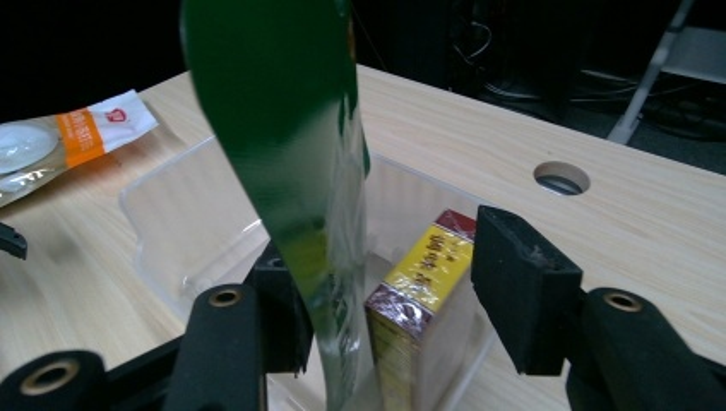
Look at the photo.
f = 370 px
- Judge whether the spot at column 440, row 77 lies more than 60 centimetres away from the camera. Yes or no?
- Yes
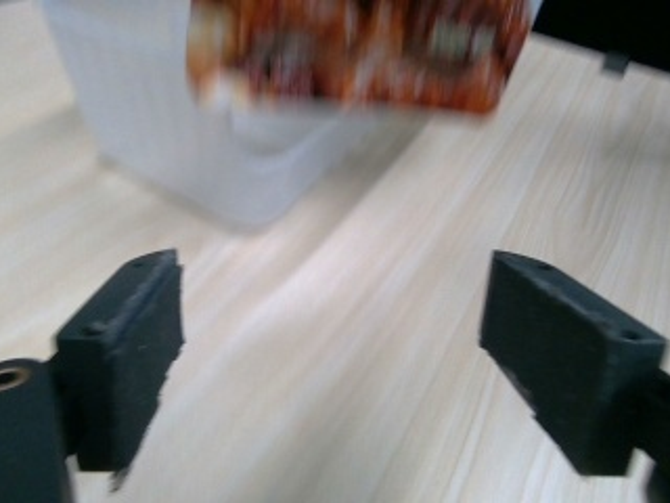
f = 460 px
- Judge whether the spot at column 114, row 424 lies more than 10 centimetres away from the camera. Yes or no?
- No
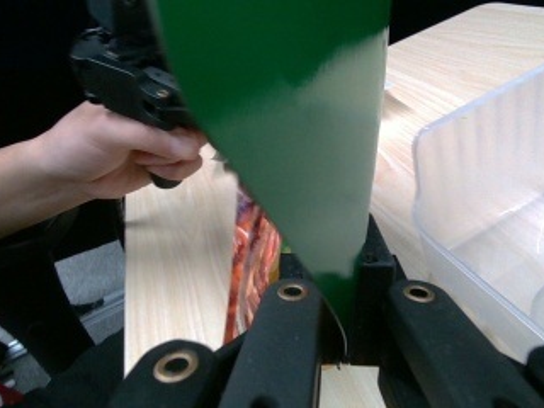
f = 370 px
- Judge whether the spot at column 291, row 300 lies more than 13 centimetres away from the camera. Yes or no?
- No
